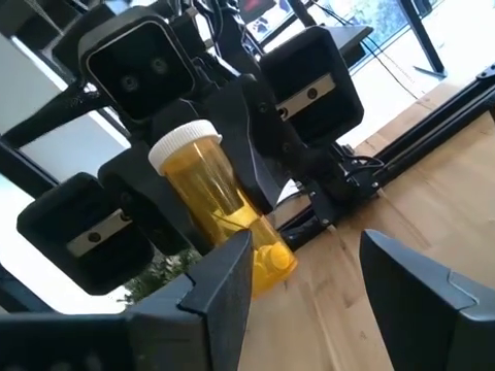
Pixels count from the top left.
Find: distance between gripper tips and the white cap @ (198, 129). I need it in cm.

5.4

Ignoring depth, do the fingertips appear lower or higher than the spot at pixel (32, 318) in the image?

higher

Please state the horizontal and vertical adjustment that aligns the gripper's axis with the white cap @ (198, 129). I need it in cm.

left by 3.8, up by 3.4

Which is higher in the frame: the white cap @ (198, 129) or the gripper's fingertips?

the white cap @ (198, 129)

